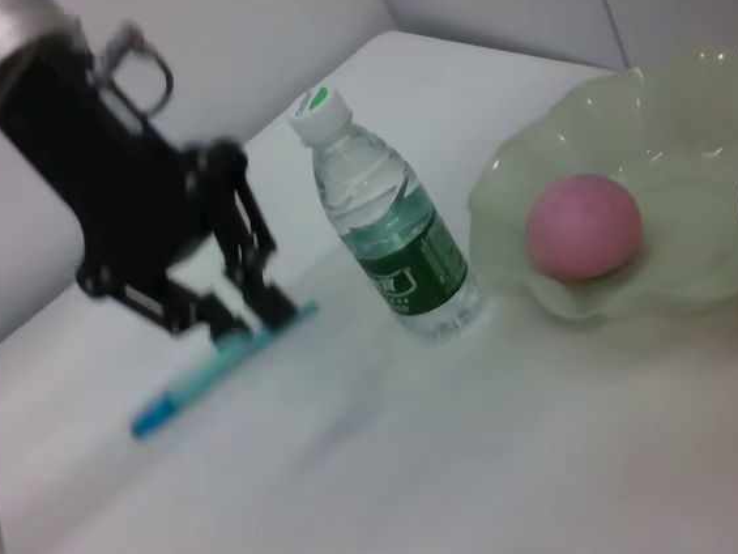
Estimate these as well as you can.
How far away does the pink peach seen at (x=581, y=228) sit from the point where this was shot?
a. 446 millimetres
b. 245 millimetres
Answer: a
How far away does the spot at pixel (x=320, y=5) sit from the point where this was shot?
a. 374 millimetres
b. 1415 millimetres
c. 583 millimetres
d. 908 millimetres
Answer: d
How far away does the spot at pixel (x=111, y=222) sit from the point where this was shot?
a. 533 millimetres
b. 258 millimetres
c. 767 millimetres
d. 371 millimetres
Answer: d
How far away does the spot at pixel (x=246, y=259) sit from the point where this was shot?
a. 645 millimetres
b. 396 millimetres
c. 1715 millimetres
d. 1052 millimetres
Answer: b
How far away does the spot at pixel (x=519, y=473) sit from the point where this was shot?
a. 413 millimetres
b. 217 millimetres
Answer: a
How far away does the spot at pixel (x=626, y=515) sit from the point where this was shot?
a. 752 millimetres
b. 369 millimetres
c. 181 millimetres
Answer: b
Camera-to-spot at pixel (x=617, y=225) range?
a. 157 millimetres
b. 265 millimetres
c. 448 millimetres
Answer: c
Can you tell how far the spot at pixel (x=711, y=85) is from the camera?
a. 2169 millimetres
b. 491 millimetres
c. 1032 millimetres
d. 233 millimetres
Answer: b
